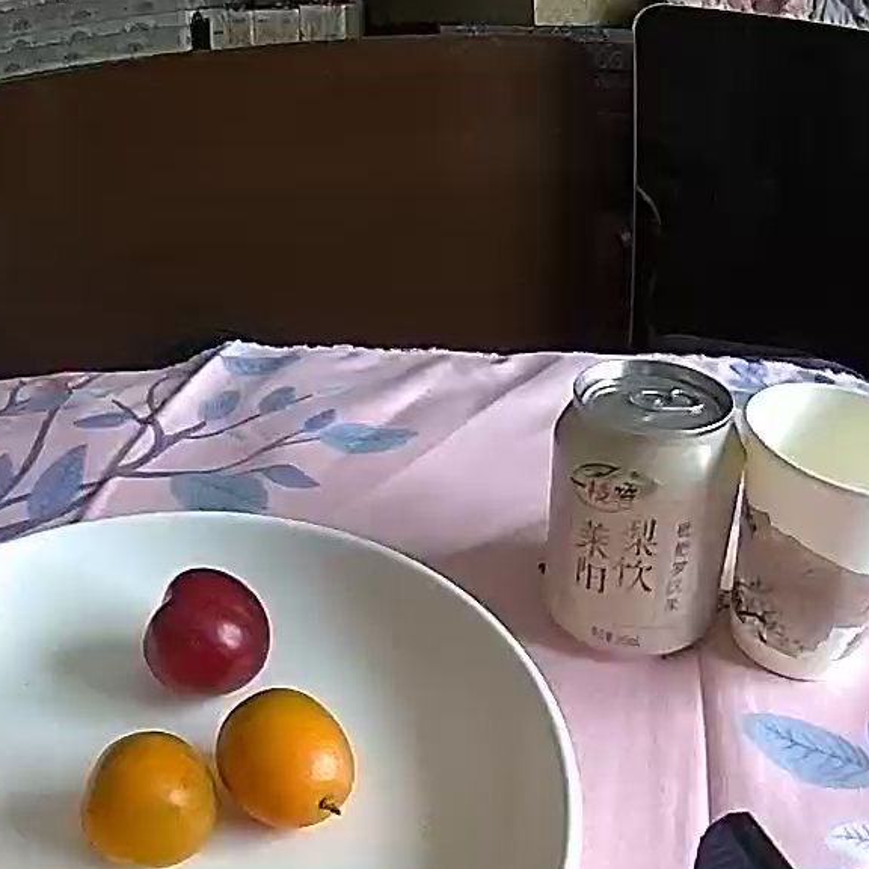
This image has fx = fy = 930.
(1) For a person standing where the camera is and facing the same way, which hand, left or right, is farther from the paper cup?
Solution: left
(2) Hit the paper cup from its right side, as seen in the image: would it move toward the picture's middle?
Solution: yes
